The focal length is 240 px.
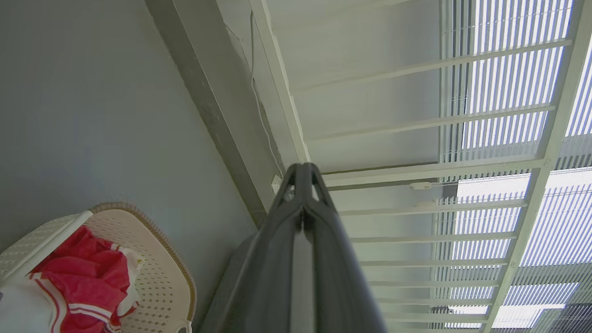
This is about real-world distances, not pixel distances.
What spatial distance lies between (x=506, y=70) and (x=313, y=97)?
0.650 meters

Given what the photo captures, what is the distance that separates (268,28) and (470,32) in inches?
24.53

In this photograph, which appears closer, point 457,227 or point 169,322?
point 169,322

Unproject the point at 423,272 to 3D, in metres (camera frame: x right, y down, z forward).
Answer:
(0.669, 0.557, 1.267)

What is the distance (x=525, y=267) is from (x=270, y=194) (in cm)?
139.9

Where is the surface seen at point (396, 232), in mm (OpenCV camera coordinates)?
(487, 318, 1176)

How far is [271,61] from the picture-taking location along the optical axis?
727mm

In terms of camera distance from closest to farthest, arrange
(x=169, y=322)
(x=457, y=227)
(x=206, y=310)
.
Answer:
(x=169, y=322) < (x=206, y=310) < (x=457, y=227)

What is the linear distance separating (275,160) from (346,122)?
35.8 centimetres

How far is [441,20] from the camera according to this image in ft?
2.394

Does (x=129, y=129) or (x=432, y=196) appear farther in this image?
(x=432, y=196)

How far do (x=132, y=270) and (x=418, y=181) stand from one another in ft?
3.318

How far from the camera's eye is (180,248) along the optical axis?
1.996 ft

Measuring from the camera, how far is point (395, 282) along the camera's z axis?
132.8 cm

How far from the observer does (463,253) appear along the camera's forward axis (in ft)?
3.718

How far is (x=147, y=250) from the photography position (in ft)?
1.363

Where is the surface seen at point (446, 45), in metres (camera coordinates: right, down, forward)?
(0.486, -0.392, 0.753)

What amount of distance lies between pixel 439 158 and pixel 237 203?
31.62 inches

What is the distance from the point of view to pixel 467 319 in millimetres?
1309

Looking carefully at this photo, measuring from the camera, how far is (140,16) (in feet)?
1.780

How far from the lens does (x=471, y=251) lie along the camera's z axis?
1.116 metres

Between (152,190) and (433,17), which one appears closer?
(152,190)

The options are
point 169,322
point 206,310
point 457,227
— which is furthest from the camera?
point 457,227
